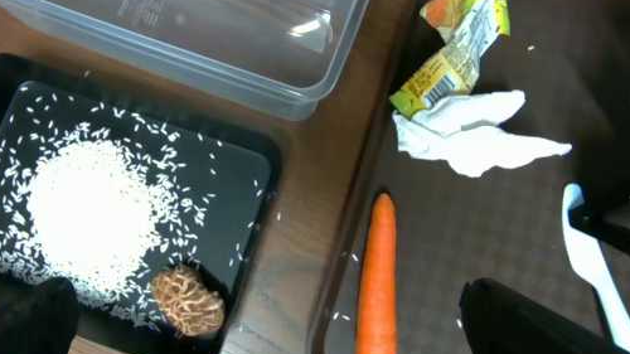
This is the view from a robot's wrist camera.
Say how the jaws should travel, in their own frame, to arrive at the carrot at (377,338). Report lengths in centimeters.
Right by 7.7 cm, down by 18.1 cm, forward by 14.0 cm
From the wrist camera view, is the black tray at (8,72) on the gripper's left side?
Yes
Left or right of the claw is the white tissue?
Right
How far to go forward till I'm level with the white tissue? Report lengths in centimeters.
23.0 cm
